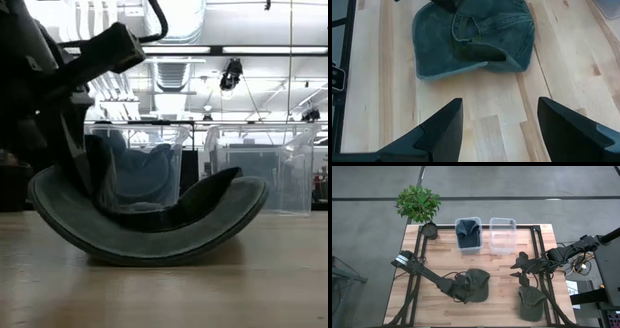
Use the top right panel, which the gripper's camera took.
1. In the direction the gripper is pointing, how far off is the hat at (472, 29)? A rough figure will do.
30cm
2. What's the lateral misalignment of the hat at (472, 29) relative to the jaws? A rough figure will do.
3cm to the left
